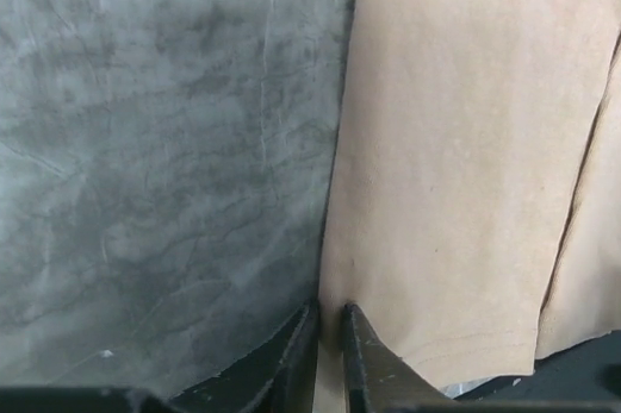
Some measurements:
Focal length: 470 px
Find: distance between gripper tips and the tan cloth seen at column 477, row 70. 9.0 centimetres in a straight line.
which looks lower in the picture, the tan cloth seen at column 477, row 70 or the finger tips The finger tips are lower in the picture.
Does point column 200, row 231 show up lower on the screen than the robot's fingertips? No.
